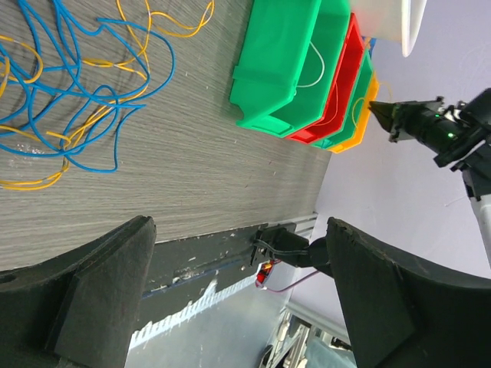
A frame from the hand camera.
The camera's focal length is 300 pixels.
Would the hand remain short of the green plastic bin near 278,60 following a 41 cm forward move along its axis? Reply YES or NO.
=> NO
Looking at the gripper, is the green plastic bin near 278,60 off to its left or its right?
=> right
